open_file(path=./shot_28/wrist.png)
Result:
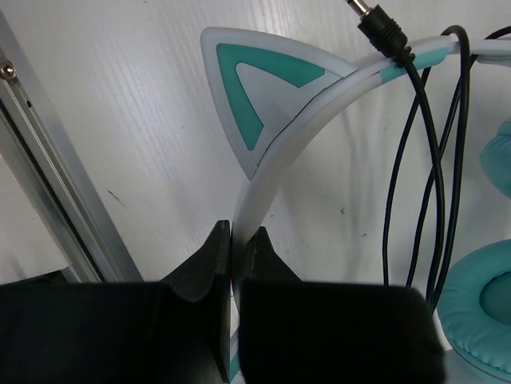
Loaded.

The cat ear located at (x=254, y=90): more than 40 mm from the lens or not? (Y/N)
Y.
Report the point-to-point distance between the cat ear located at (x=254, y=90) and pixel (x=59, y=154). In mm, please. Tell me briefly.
Roughly 167 mm in a straight line.
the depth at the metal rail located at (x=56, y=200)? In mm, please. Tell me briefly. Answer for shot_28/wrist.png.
About 228 mm from the camera.
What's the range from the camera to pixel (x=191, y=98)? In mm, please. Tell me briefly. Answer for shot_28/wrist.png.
Its depth is about 191 mm.
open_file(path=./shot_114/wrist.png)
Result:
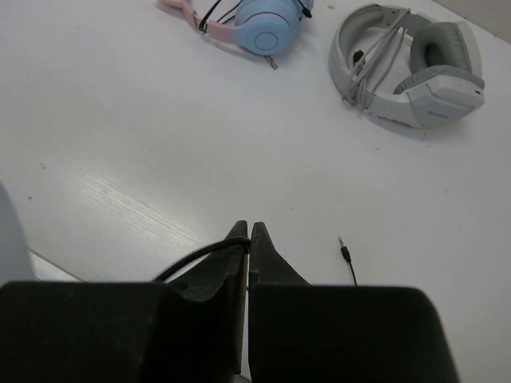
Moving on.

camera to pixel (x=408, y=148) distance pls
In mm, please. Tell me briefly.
About 461 mm from the camera.
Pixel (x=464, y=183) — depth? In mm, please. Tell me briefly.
It's about 459 mm away.
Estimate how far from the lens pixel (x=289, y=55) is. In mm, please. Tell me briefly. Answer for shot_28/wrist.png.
Around 102 mm.
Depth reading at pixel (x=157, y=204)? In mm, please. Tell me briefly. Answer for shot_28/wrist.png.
About 218 mm.
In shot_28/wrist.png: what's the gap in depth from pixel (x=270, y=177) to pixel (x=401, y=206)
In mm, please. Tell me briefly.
Roughly 100 mm.
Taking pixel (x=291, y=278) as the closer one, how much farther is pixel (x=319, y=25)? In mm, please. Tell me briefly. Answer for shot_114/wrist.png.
Pixel (x=319, y=25) is 428 mm farther back.
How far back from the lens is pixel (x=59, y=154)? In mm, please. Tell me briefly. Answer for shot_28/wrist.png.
Around 209 mm.
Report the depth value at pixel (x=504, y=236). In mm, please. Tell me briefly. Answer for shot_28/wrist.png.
It's 223 mm away.
